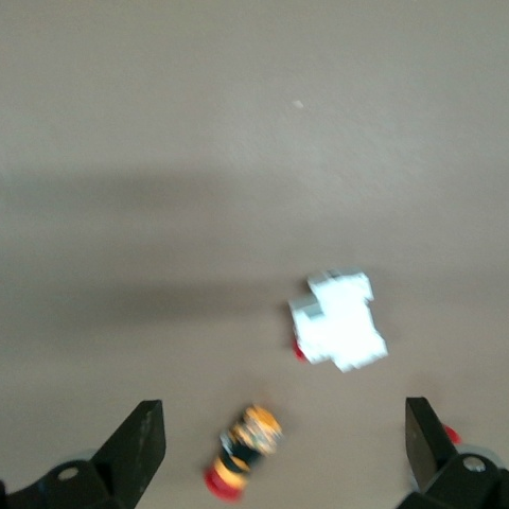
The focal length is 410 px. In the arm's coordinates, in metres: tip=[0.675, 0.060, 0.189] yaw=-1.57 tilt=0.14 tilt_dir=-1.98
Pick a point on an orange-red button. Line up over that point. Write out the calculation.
Orange-red button: at (244, 451)
Going straight down, the gripper lands at: (269, 286)
Gap right in the picture ≈ -0.026 m
Gap up in the picture ≈ -0.141 m
Picture right, in the arm's axes = (cos(yaw), sin(yaw)) = (cos(-1.57), sin(-1.57)) = (0.001, -1.000)
Picture up, in the arm's axes = (-sin(yaw), cos(yaw)) = (1.000, 0.001)
Move = gap right · picture right + gap up · picture up = -0.026 · (0.001, -1.000) + (-0.141) · (1.000, 0.001) = (-0.141, 0.026) m
Goal = tip + move = (0.675, 0.060) + (-0.141, 0.026) = (0.534, 0.086) m
Length of the move = √((-0.141)² + 0.026²) = 0.143 m
Lined up before the move (within 0.02 m)? 0.143 ≥ 0.02, so no
